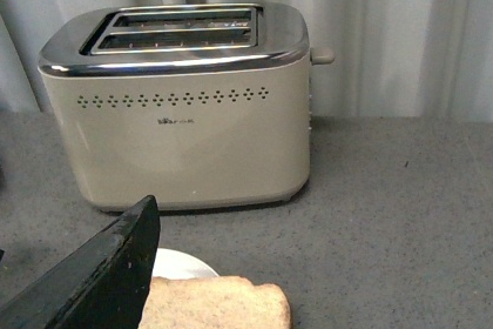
Fingertips to the toaster seen at (181,102), what's the distance, in millimeters? Number only.
343
remaining fingertip advance to the plate seen at (174,264), in millimeters? Number only.
221
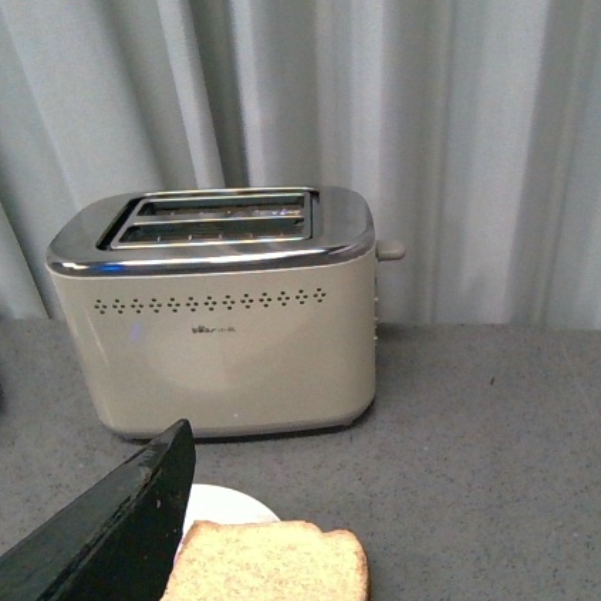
Fingertips to the plate seen at (215,503), what's the distance, in millimeters? Number only.
373
remaining fingertip advance to the bread seen at (287,581), in millimeters? Number only.
144
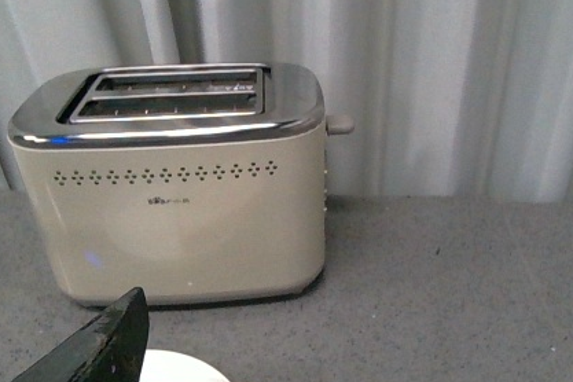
Fingertips to the toaster seen at (173,179), what's the distance, in millimeters? Number only.
344
remaining fingertip advance to the plate seen at (171,368), in millimeters? Number only.
221
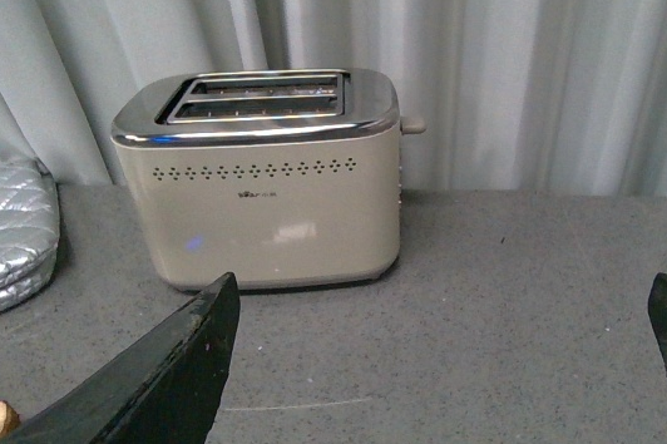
Fingertips to the toaster seen at (262,174), what's the distance, in millimeters? Number only.
345
